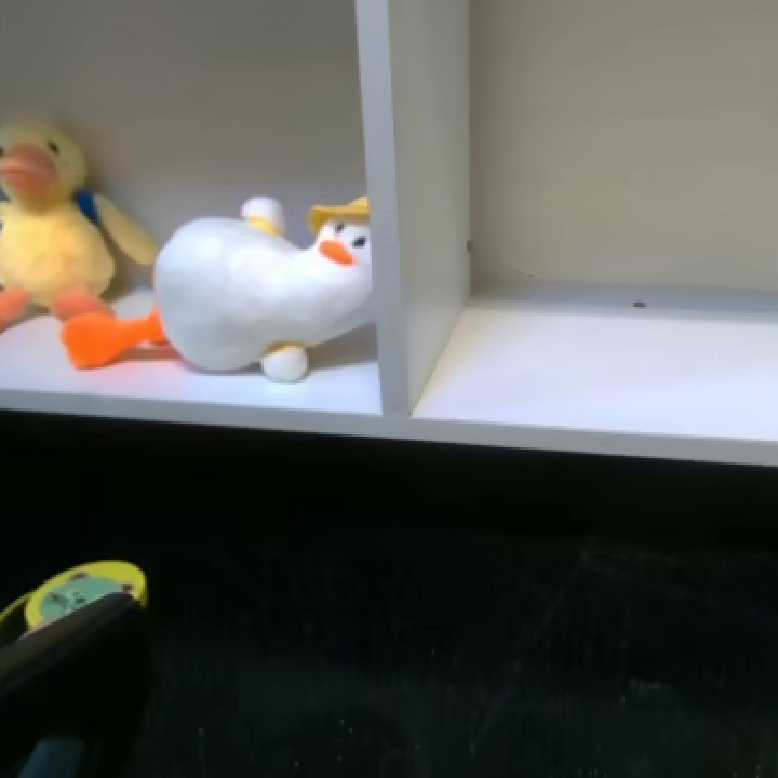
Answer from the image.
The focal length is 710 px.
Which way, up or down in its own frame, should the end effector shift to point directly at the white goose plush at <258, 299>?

down

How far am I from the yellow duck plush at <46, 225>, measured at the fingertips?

17.0 inches

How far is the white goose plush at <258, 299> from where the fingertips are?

10.7 inches

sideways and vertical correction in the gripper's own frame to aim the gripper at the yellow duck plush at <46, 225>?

left: 10.5 inches; down: 1.4 inches

